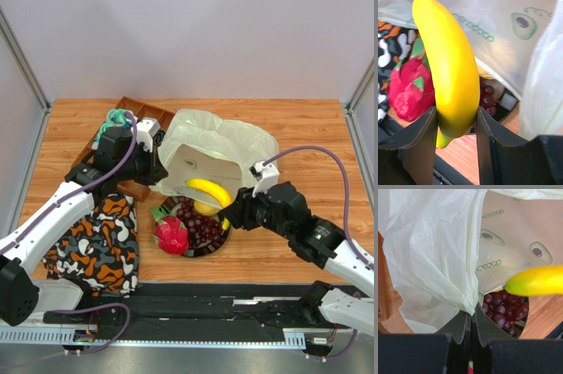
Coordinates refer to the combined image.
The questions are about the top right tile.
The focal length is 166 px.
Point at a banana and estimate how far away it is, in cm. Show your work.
Location: (448, 58)
Edges: (431, 74), (476, 66)
Size in the image = √((476 - 431)² + (74 - 66)²) = 46 px
Actual size ≈ 3.6 cm
Distance from the camera = focal length · actual size / size in the image = 166 · 3.6 / 46 = 13.0 cm
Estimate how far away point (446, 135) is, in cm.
14.6
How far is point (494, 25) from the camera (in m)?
0.254
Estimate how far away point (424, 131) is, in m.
0.096
